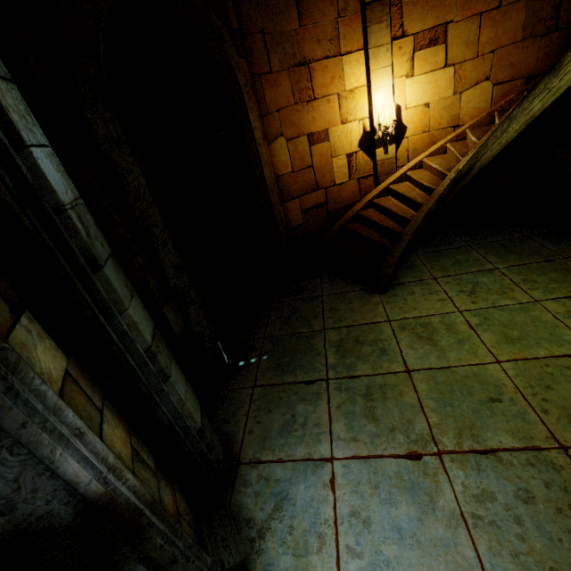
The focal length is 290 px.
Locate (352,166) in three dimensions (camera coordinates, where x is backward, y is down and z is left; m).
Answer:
(-7.18, -2.99, -1.69)

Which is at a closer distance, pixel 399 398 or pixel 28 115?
pixel 28 115

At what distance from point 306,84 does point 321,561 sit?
7635mm

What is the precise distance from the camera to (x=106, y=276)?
1.99 meters

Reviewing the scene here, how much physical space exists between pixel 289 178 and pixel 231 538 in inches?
248

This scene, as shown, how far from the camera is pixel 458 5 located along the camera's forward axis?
18.4 feet

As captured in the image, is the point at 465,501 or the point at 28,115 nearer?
the point at 28,115

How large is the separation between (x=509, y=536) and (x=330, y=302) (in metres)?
3.96

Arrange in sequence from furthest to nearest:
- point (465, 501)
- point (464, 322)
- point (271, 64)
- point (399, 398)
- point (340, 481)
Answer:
point (271, 64)
point (464, 322)
point (399, 398)
point (340, 481)
point (465, 501)

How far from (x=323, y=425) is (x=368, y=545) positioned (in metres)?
1.21

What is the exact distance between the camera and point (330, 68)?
614 centimetres

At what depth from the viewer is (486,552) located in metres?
2.30

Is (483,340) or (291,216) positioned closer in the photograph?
(483,340)

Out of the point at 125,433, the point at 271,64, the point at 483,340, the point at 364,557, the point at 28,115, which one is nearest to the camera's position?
the point at 28,115

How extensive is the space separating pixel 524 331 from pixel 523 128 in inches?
121

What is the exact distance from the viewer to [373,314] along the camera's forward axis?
16.9ft

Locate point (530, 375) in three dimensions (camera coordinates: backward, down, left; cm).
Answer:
(-348, 109, -299)

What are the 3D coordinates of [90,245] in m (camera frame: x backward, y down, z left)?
(-1.89, -0.26, 1.29)

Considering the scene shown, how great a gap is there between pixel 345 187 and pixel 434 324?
4288 millimetres

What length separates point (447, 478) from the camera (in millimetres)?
2783

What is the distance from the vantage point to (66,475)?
1322 millimetres

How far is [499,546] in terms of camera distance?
2312 millimetres

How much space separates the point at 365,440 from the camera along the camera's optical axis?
10.8ft
